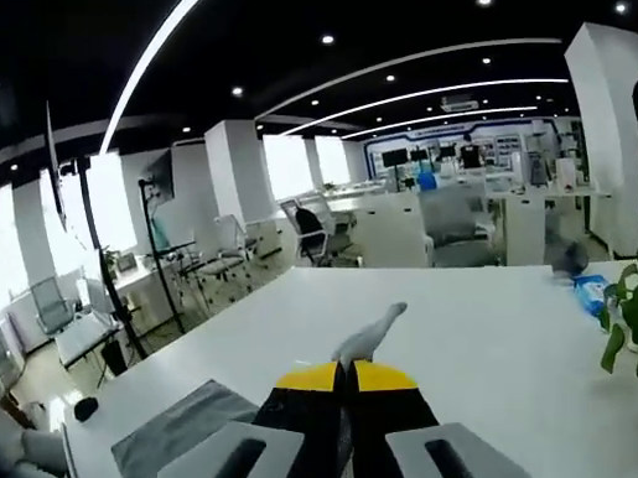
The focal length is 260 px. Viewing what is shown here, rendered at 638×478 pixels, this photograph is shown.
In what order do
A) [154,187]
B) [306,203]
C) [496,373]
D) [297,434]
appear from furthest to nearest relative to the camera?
[306,203]
[154,187]
[496,373]
[297,434]

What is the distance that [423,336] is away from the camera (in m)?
0.540

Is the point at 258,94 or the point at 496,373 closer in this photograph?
the point at 496,373

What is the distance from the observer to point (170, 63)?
221.7cm

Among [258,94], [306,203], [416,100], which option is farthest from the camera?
[416,100]

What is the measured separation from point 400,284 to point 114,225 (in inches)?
187.09

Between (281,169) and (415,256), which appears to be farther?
(281,169)

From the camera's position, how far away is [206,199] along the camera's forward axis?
493.1 centimetres

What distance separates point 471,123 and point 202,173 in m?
6.095

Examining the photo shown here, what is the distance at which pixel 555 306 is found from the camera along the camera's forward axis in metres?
0.443

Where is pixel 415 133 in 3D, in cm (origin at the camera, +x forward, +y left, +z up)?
(524.2, -211.7, 238.8)

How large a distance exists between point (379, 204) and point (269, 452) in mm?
2896

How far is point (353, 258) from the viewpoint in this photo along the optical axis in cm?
307.2

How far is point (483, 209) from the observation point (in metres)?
2.010

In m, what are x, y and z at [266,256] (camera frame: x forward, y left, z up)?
(4.621, 0.929, -0.316)

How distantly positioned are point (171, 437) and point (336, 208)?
9.939 feet

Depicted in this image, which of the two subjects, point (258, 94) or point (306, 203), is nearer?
point (306, 203)

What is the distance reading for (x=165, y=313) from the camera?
2.720 meters

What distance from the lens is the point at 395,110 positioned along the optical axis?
5206 millimetres

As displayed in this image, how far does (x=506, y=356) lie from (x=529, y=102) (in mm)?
6951

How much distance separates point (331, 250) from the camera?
8.362ft

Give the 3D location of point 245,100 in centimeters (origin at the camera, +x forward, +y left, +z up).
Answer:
(391.3, 127.9, 234.6)

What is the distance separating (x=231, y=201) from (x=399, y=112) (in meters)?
4.089
